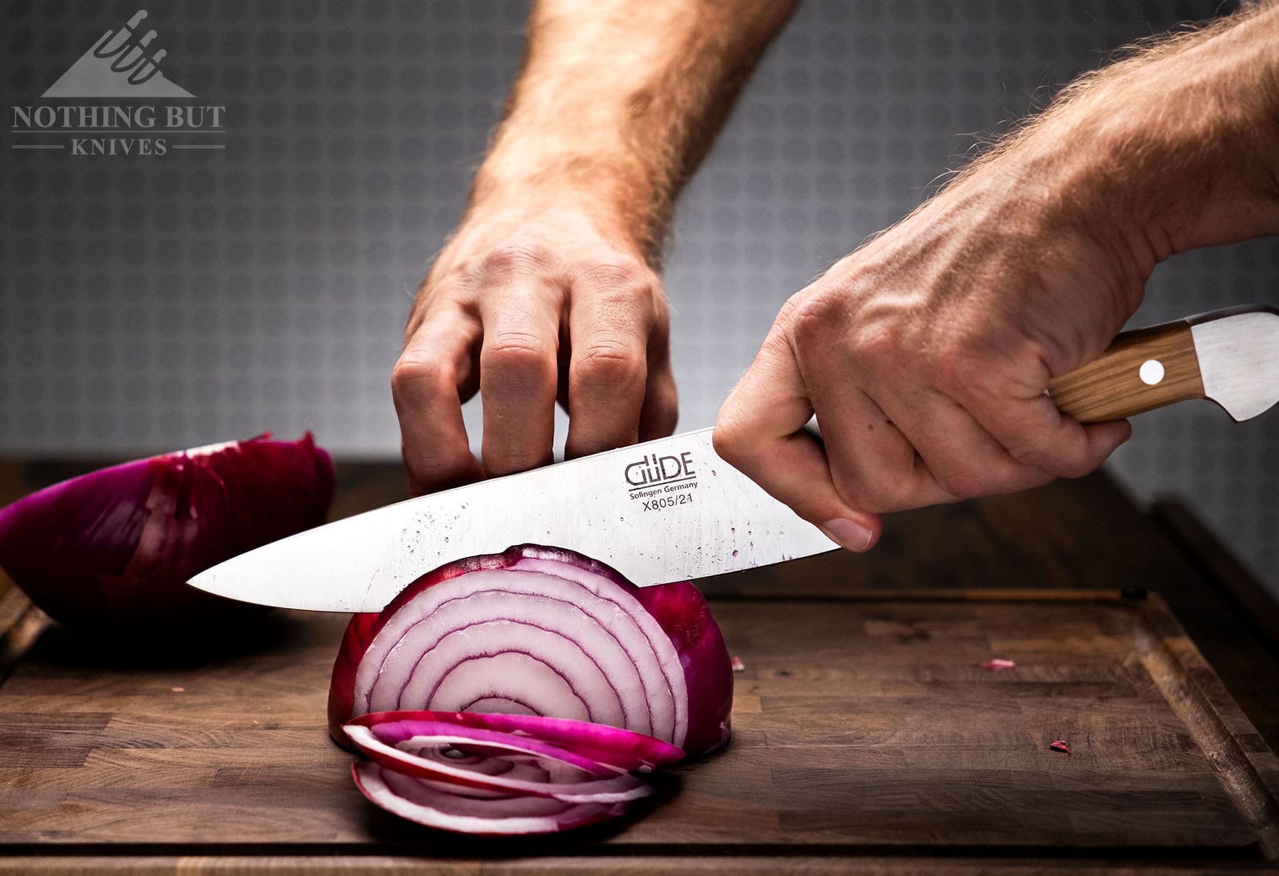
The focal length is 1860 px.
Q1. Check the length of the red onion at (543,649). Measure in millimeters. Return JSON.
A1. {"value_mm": 105}

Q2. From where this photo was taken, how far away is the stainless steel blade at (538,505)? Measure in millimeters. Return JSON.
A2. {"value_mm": 525}

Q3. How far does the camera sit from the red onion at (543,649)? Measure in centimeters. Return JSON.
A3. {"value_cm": 50.6}

